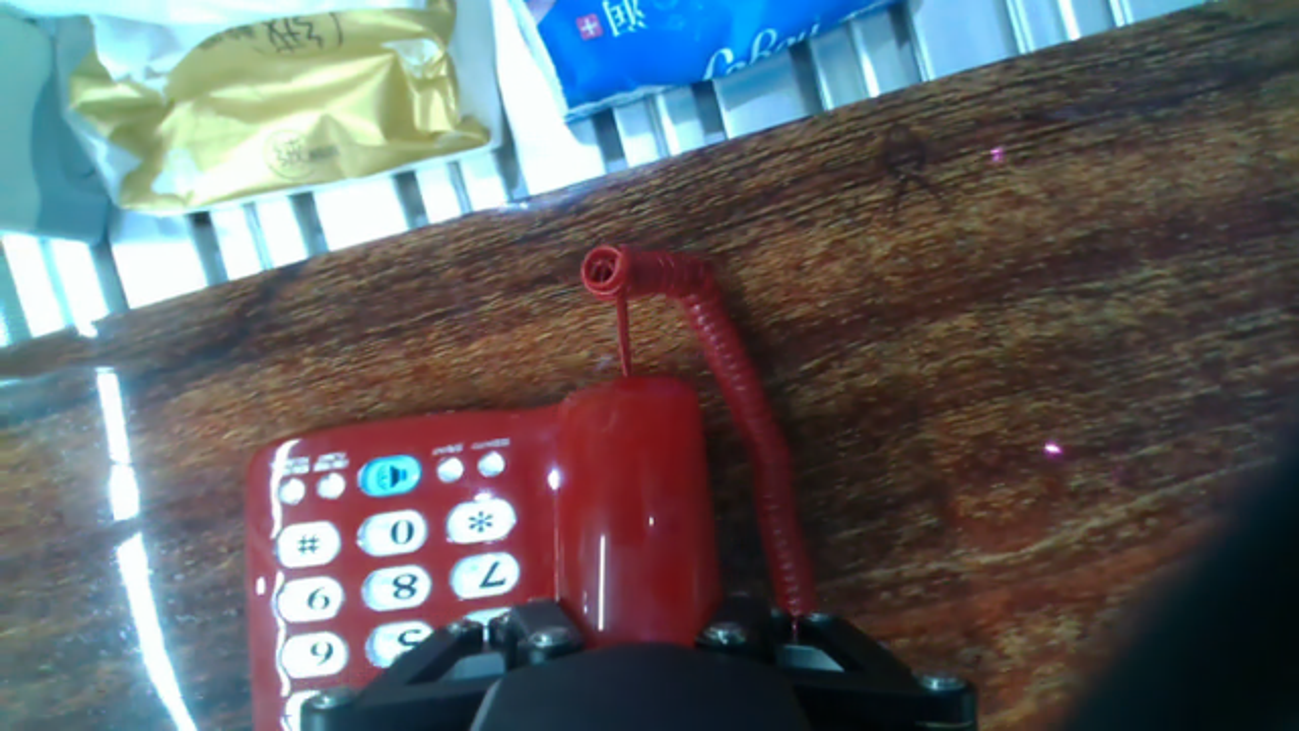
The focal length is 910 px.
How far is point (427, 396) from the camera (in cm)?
35.0
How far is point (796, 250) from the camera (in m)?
0.349
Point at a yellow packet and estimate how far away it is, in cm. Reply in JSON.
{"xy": [309, 100], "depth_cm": 31.3}
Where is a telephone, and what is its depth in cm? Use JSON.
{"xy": [435, 518], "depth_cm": 31.8}
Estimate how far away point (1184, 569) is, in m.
0.352
